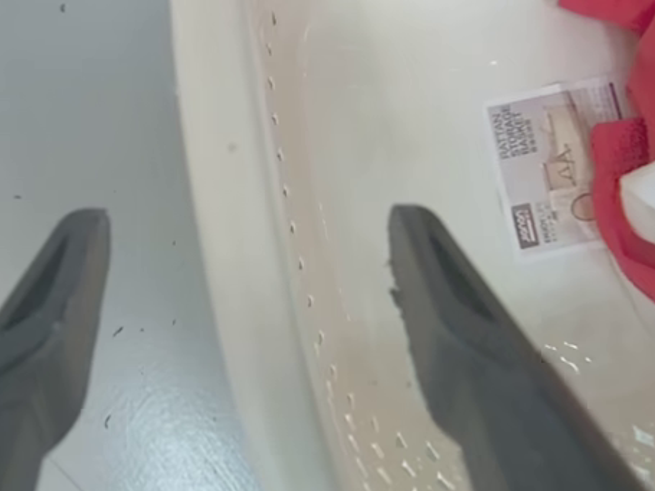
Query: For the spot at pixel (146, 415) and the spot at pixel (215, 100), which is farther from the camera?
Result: spot at pixel (146, 415)
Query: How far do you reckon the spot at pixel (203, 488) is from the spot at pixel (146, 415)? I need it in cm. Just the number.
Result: 3.3
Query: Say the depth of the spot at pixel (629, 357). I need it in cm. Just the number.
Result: 26.9
